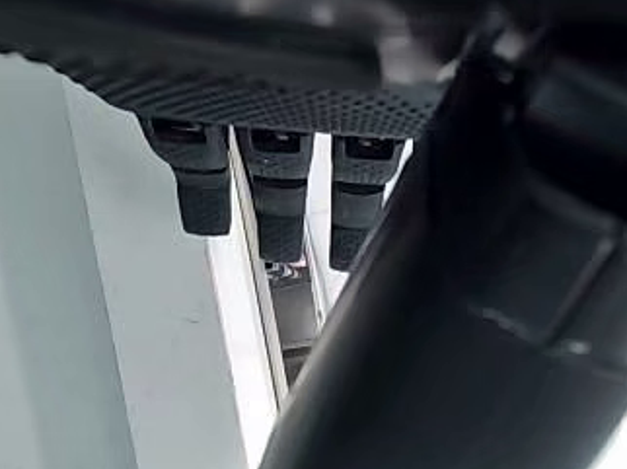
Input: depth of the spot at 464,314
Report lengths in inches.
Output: roughly 2.0 inches
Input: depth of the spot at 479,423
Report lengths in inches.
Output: roughly 2.1 inches
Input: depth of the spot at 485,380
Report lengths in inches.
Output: roughly 2.1 inches
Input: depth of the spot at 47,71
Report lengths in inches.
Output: roughly 10.6 inches
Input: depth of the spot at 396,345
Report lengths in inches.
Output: roughly 2.2 inches
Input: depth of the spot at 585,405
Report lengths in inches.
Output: roughly 2.0 inches
